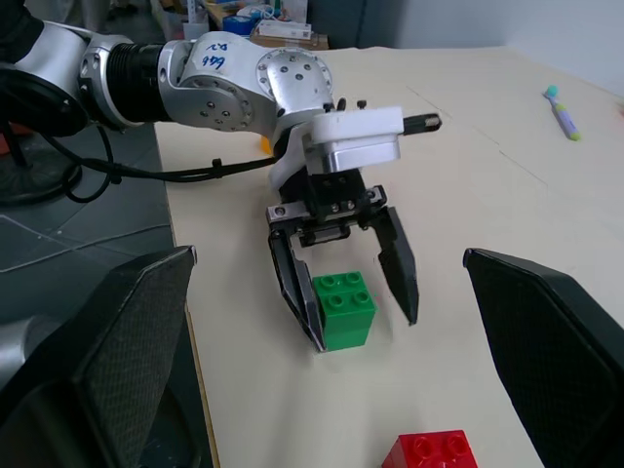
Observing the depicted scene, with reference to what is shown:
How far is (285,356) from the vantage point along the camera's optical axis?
23.0cm

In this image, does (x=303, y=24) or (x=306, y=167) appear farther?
(x=303, y=24)

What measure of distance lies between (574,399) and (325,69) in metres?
0.25

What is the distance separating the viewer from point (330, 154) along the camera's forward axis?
0.18 m

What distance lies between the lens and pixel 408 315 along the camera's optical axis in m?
0.24

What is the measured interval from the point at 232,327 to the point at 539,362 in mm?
198

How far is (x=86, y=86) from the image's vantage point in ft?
0.87

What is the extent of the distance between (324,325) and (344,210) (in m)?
0.07

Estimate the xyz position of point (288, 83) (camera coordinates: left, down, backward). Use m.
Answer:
(0.013, -0.097, -0.251)

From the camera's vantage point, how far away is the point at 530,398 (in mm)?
73

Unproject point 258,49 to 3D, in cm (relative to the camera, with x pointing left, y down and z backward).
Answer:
(3.4, -12.5, -26.2)

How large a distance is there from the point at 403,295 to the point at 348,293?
40 millimetres

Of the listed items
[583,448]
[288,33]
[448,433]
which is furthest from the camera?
[288,33]

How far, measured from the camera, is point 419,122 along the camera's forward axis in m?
0.24

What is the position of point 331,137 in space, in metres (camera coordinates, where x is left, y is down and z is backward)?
(-0.010, -0.044, -0.179)

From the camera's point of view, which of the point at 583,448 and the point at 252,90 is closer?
the point at 583,448

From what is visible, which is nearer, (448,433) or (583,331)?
(583,331)

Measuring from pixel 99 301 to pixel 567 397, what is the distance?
0.263ft

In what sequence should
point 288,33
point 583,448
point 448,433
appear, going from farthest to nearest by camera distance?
point 288,33, point 448,433, point 583,448

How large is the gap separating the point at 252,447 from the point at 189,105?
0.705 ft

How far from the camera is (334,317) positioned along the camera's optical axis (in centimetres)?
21.2

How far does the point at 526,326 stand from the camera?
7.5 cm

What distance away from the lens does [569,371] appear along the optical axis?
63 millimetres
